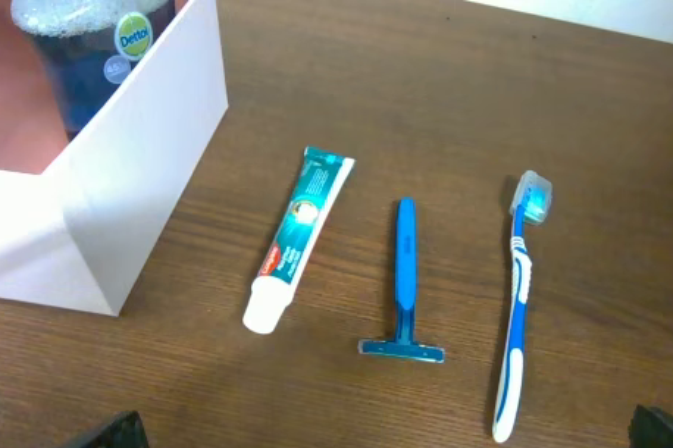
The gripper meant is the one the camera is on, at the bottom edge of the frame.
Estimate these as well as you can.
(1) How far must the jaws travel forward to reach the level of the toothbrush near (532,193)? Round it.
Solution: Around 24 centimetres to go.
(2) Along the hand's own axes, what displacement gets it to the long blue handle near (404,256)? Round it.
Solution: Move 1 centimetre to the right, 4 centimetres down and 17 centimetres forward.
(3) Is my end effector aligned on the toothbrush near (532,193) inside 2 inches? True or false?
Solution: false
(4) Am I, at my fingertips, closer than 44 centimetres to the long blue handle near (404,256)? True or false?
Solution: true
